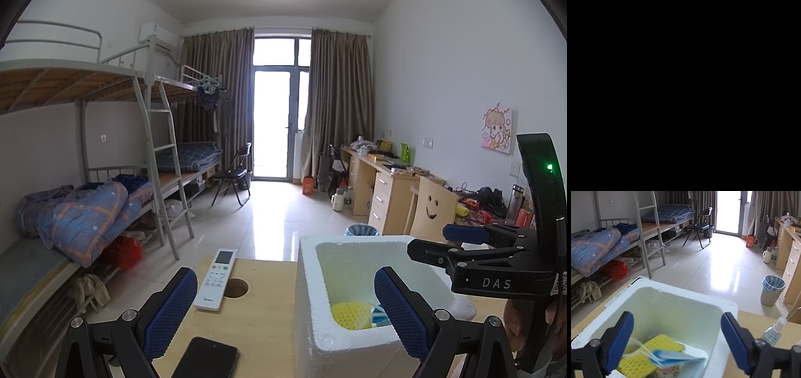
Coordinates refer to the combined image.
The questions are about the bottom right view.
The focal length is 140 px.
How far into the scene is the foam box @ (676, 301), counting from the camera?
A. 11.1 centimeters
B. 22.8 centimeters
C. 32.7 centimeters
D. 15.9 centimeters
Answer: B
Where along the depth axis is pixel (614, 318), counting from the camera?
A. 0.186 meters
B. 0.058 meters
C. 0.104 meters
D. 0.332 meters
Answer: A
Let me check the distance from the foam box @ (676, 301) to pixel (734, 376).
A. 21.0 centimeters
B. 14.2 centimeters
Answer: A
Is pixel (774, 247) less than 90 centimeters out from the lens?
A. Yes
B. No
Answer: B
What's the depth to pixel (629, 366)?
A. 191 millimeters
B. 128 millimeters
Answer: A
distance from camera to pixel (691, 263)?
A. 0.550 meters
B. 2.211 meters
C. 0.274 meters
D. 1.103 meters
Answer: B
